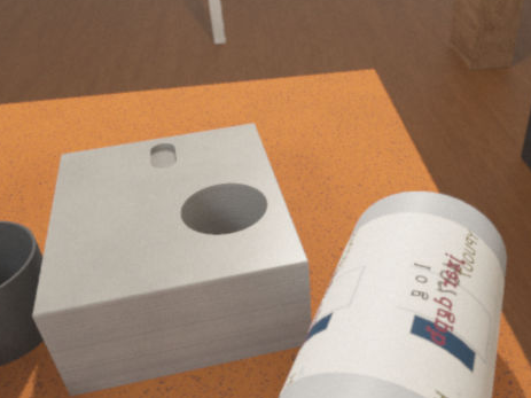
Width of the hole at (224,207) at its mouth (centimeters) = 4
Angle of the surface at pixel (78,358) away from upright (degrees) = 0
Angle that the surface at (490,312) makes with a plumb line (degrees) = 30
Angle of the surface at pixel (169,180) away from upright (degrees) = 90
